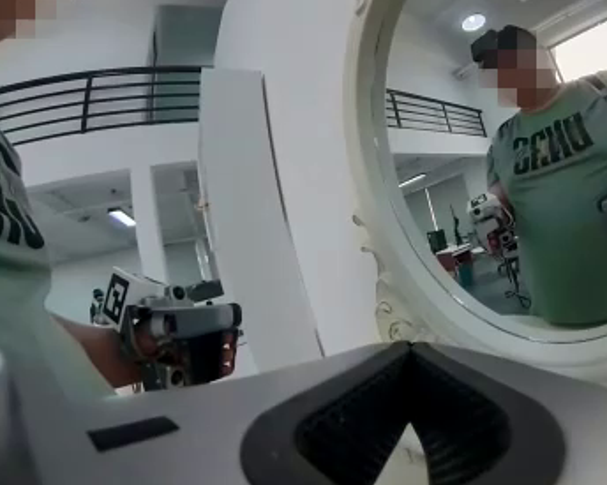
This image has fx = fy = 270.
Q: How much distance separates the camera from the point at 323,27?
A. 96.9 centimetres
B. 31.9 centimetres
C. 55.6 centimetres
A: C
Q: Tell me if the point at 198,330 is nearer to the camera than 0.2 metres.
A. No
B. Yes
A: A
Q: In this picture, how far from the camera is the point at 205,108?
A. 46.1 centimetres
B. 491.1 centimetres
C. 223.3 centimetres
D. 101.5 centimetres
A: D
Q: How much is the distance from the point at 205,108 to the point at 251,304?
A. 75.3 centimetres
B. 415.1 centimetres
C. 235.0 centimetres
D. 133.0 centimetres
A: A
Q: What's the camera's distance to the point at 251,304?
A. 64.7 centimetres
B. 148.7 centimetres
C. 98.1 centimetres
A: C
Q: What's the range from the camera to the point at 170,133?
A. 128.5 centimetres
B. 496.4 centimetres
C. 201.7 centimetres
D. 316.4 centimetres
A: D
